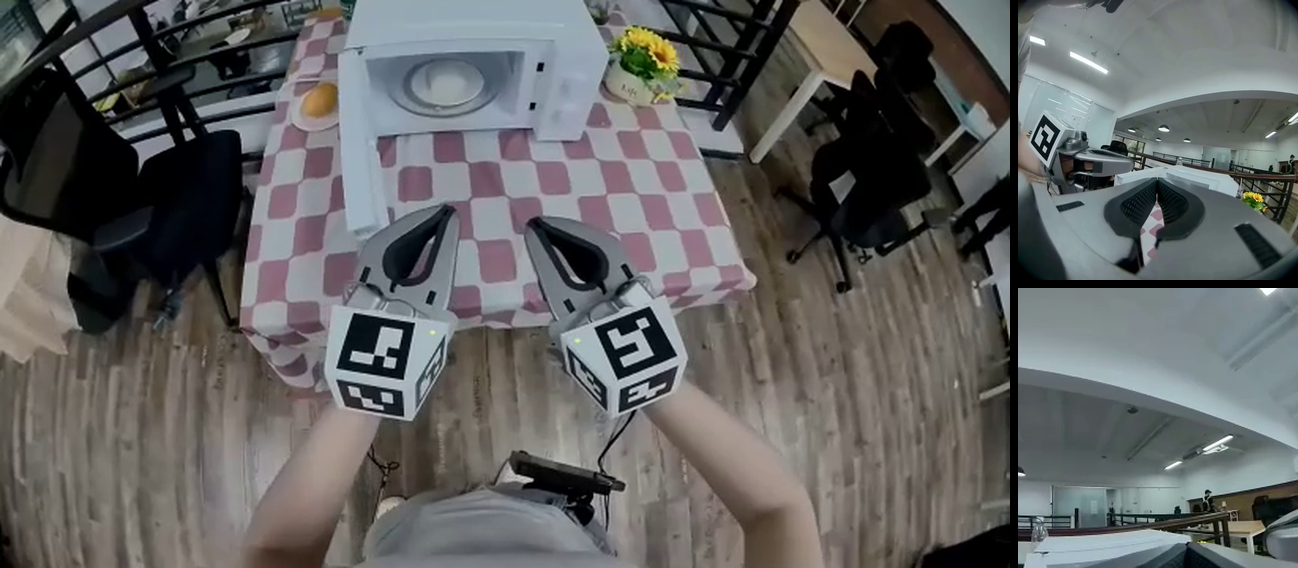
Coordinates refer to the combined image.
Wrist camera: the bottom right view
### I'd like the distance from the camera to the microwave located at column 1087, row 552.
1.1ft.

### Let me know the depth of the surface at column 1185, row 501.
17.5ft.

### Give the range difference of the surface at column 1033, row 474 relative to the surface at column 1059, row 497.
-2.3ft.

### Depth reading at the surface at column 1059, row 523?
15.5ft.

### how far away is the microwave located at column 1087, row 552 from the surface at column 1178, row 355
7.5ft.

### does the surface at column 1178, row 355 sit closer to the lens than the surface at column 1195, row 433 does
Yep.

